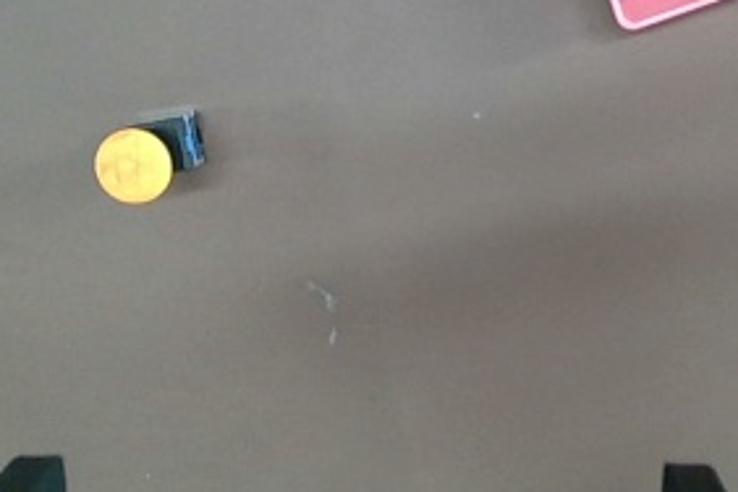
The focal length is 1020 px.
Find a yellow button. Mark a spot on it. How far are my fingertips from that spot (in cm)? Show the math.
Where the fingertips would meet: at (374, 490), depth ~ 16.4 cm
Yellow button: at (134, 163), depth ~ 51.2 cm
Ahead = object depth - fingertip depth = 51.2 - 16.4 = 34.8 cm
Right of the fingertips ~ -14.4 cm
Down from the fingertips ~ -3.9 cm
Straight-line distance = sqrt(ahead**2 + right**2 + down**2) = sqrt(34.8**2 + (-14.4)**2 + (-3.9)**2) = 37.9 cm
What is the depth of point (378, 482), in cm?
62.0
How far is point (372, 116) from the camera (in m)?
0.586
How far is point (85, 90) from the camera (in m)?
0.584
